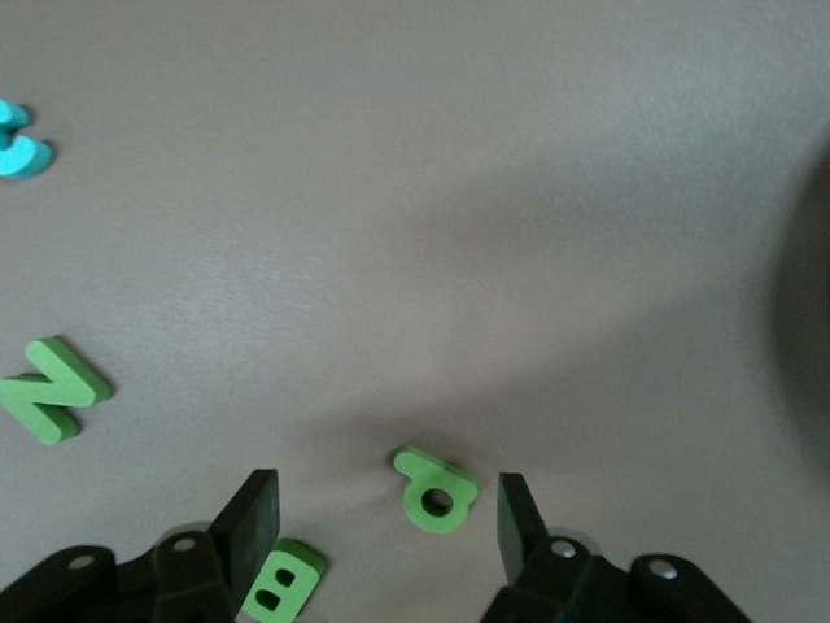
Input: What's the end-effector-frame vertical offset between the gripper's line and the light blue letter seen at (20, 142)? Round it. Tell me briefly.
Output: Looks like 12 cm up.
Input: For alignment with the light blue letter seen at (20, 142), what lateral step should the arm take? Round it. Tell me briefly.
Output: Around 13 cm to the left.
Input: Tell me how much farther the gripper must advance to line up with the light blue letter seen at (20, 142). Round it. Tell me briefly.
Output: Approximately 2 cm.
